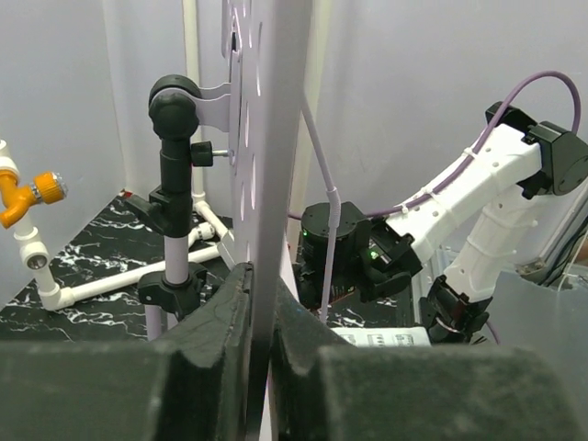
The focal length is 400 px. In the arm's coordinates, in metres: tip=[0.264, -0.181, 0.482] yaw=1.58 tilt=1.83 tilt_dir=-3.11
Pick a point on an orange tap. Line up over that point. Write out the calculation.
Orange tap: at (47, 190)
Spot straight below the gripper: below the image
Error right in the image ≈ -0.244 m
Error up in the image ≈ 0.305 m
Image right, in the arm's axes = (cos(yaw), sin(yaw)) = (cos(1.58), sin(1.58)) = (-0.009, 1.000)
Image up, in the arm's axes = (-sin(yaw), cos(yaw)) = (-1.000, -0.009)
Move = error right × image right + error up × image up = -0.244 × (-0.009, 1.000) + 0.305 × (-1.000, -0.009) = (-0.303, -0.247) m
Target = tip + move = (0.264, -0.181) + (-0.303, -0.247) = (-0.039, -0.428) m
Length of the move = √((-0.303)² + (-0.247)²) = 0.391 m
Lined up already (within 0.02 m)? 0.391 ≥ 0.02, so no
